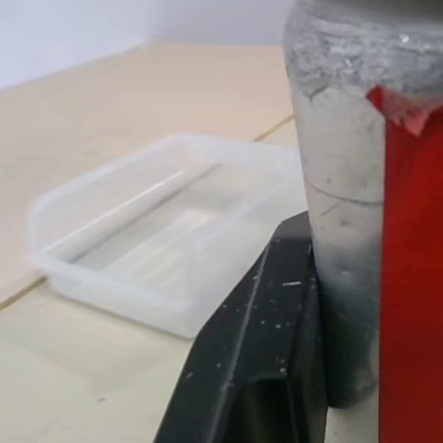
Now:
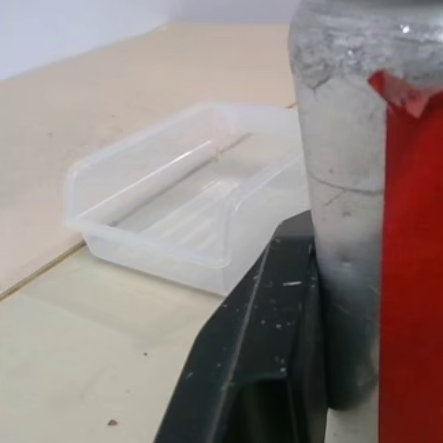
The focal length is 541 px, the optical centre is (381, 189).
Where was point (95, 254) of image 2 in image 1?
[56, 290]
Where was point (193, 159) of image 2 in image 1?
[163, 190]
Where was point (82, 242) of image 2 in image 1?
[42, 278]
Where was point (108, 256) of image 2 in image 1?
[70, 293]
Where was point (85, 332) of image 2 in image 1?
[41, 375]
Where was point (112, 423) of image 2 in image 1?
out of view
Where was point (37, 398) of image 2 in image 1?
out of view
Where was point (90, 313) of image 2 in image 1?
[48, 354]
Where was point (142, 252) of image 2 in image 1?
[105, 290]
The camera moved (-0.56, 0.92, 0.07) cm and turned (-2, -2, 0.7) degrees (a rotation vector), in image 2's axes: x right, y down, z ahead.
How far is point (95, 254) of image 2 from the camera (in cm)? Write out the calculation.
In image 1: (56, 290)
Lens distortion: small
Without the rotation = (56, 290) rotated by (2, 2, -0.7) degrees = (84, 273)
Parallax in y = 273 - 254 = 19 px
Pixels from centre = 273 - 189 = 84 px
Depth = (focal length * move down - pixels from centre * move ahead) / parallax = (541 * 0.92 - 84 * 0.07) / 19 = (497.72 - 5.88) / 19 = 491.84 / 19 = 25.9 cm
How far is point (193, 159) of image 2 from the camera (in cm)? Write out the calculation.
In image 1: (163, 190)
Lens distortion: small
Without the rotation = (163, 190) rotated by (2, 2, -0.7) degrees = (184, 174)
Parallax in y = 174 - 159 = 15 px
Pixels from centre = 174 - 189 = -15 px
Depth = (focal length * move down - pixels from centre * move ahead) / parallax = (541 * 0.92 - (-15) * 0.07) / 15 = (497.72 - (-1.05)) / 15 = 498.77 / 15 = 33.3 cm
